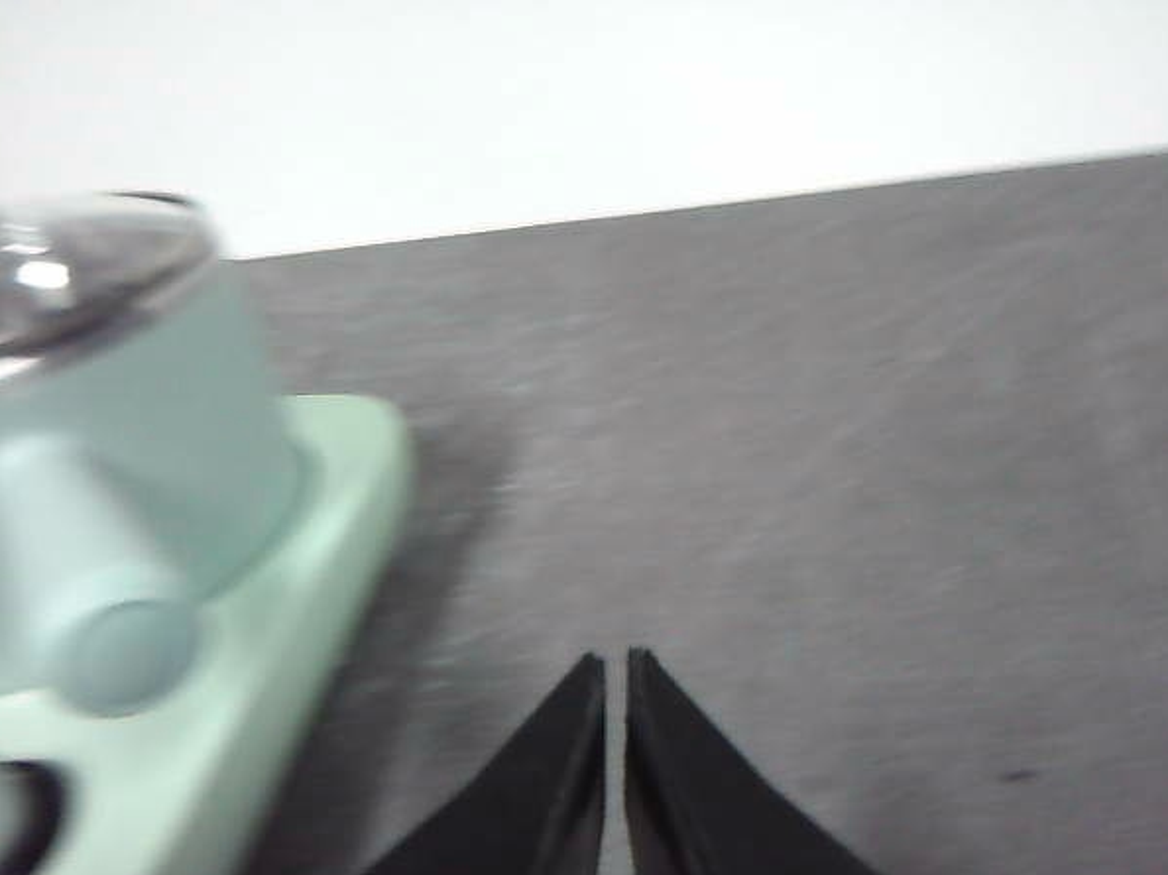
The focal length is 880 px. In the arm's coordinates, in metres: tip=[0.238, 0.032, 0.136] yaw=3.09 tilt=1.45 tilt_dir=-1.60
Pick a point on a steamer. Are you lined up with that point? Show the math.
Steamer: at (115, 423)
Going straight down, the gripper lands: below the image
Error right in the image ≈ -0.126 m
Error up in the image ≈ 0.111 m
Image right, in the arm's axes = (cos(yaw), sin(yaw)) = (cos(3.09), sin(3.09)) = (-0.999, 0.052)
Image up, in the arm's axes = (-sin(yaw), cos(yaw)) = (-0.052, -0.999)
Move = error right · image right + error up · image up = -0.126 · (-0.999, 0.052) + 0.111 · (-0.052, -0.999) = (0.120, -0.117) m
New position = tip + move = (0.238, 0.032) + (0.120, -0.117) = (0.358, -0.085) m
Length of the move = √(0.120² + (-0.117)²) = 0.168 m
Lined up (within 0.02 m)? 0.168 ≥ 0.02, so no
